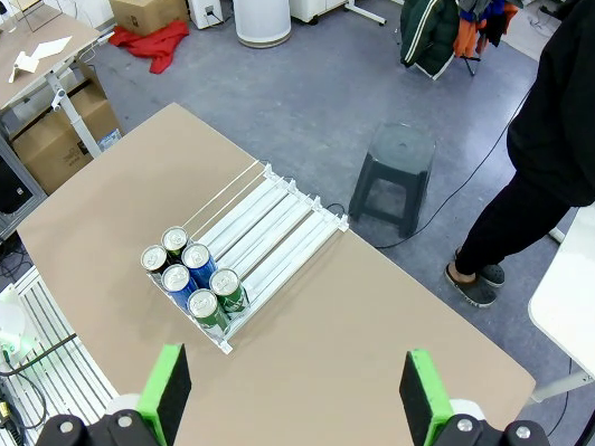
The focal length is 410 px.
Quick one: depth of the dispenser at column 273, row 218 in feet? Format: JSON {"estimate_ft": 2.9}
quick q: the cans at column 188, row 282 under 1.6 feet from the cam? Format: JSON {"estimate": false}
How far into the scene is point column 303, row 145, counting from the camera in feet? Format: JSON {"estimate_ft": 7.2}
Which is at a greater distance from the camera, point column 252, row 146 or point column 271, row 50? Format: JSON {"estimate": "point column 271, row 50"}
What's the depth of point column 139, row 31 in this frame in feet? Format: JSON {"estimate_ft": 9.3}
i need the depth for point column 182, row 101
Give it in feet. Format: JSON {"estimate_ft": 7.9}
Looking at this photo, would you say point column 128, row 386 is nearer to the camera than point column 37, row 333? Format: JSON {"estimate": true}
